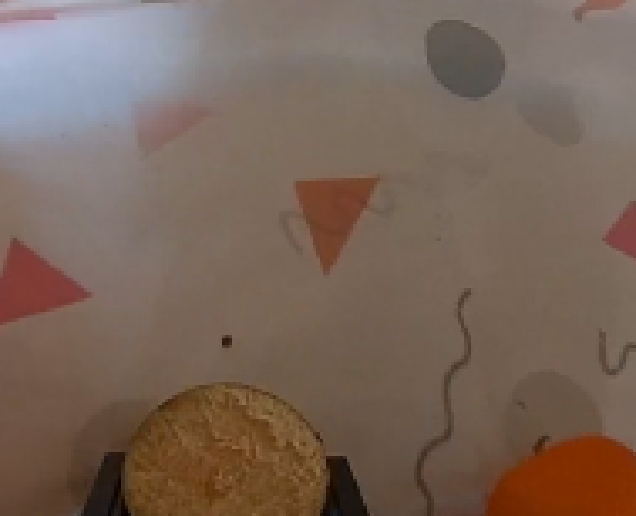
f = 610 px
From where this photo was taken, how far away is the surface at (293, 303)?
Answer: 150 mm.
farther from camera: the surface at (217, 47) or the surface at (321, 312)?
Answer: The surface at (217, 47).
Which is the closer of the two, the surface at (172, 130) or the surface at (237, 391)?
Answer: The surface at (237, 391).
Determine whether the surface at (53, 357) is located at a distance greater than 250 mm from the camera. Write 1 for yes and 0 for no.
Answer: 0
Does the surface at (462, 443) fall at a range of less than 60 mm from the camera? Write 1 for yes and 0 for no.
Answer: 0
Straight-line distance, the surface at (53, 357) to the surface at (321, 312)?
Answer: 66 mm.
